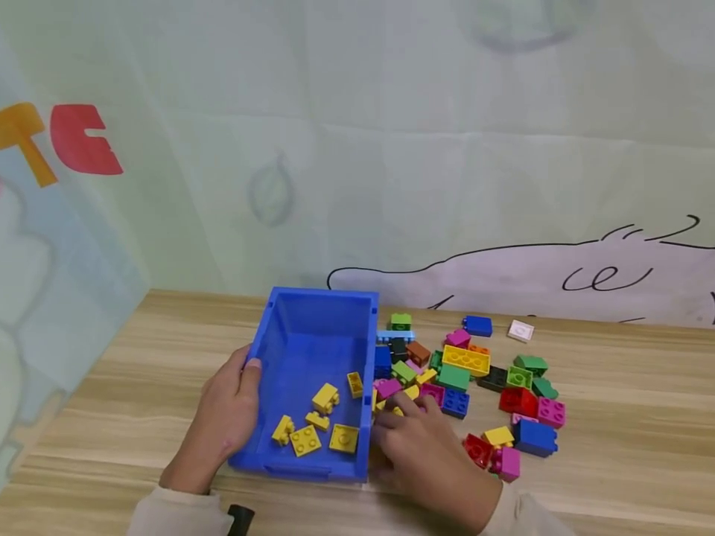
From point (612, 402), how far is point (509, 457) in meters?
0.198

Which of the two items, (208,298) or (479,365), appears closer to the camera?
(479,365)

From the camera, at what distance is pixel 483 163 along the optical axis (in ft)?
1.419

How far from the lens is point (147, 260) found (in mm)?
590

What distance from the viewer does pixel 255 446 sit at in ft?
1.476

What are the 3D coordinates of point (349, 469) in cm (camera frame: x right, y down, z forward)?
(-0.8, 23.7, 38.5)

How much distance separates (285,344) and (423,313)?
0.238 m

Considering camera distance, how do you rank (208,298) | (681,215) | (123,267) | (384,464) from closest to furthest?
1. (384,464)
2. (681,215)
3. (123,267)
4. (208,298)

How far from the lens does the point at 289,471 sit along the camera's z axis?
400mm

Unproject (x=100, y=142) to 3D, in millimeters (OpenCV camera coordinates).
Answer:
(-323, -175, 449)

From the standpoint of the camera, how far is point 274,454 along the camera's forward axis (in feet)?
1.441

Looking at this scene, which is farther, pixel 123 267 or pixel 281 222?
pixel 123 267

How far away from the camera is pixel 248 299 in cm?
64.3

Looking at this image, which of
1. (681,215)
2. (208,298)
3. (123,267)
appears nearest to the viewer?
(681,215)

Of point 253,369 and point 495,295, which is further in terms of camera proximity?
point 495,295

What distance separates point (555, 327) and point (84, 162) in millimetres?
734

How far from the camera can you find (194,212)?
0.514m

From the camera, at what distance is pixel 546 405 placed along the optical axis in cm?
48.6

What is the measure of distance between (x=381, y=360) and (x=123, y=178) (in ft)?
1.464

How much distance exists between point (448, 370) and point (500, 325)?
0.154 m

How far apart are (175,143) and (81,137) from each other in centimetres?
12.0

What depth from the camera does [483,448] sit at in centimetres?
44.5

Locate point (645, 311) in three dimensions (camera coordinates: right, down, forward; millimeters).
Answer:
(456, 77, 589)
